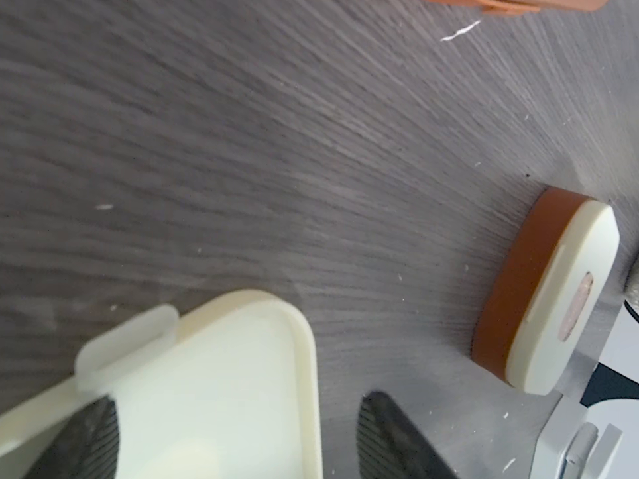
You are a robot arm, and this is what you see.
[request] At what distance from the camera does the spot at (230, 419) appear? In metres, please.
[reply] Approximately 0.130 m.
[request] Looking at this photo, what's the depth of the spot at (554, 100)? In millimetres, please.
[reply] Approximately 239 mm.
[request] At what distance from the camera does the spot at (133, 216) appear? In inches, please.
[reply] Approximately 3.3 in.
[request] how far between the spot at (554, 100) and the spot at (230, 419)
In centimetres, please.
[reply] Approximately 20.8 cm.
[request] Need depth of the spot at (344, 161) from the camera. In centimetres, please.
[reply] Approximately 12.9 cm.
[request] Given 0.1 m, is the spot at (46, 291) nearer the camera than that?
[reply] Yes.
